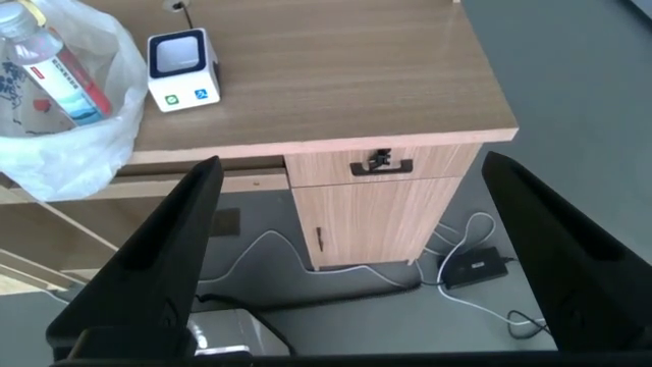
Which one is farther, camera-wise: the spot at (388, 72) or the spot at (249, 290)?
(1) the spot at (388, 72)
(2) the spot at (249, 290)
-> (2) the spot at (249, 290)
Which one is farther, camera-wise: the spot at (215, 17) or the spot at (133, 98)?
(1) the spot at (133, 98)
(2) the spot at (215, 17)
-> (2) the spot at (215, 17)
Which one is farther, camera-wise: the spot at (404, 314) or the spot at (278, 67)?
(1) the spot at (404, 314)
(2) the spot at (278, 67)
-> (1) the spot at (404, 314)
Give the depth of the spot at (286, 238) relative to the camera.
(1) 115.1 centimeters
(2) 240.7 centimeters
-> (1) 115.1 centimeters
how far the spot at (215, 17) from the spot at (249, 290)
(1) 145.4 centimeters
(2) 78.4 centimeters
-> (2) 78.4 centimeters
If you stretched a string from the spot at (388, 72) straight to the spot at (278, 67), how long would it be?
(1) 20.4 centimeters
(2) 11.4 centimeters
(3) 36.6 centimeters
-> (1) 20.4 centimeters
